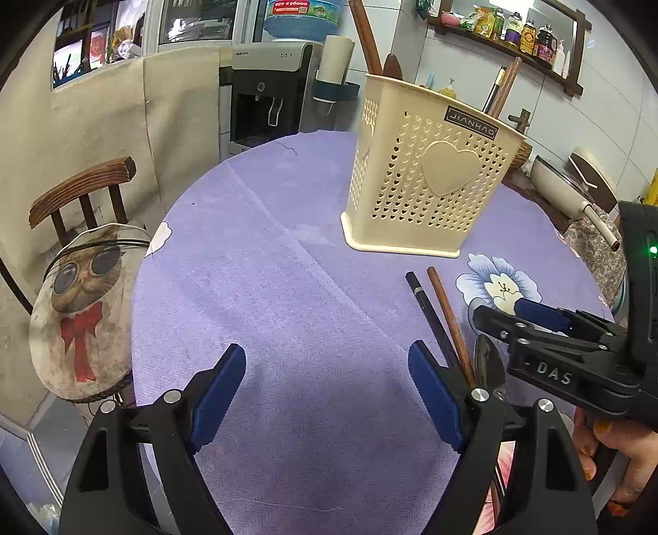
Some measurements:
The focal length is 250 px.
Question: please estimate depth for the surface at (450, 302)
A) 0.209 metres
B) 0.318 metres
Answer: A

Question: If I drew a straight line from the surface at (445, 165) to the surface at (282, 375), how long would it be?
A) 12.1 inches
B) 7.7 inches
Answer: B

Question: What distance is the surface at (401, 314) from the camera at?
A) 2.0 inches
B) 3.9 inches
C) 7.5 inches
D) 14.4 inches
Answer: C

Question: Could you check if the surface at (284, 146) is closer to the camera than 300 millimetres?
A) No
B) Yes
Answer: A

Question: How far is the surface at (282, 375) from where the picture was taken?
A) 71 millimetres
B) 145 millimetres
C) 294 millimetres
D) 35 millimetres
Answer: B

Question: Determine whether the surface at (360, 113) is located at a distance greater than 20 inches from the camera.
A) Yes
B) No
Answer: A

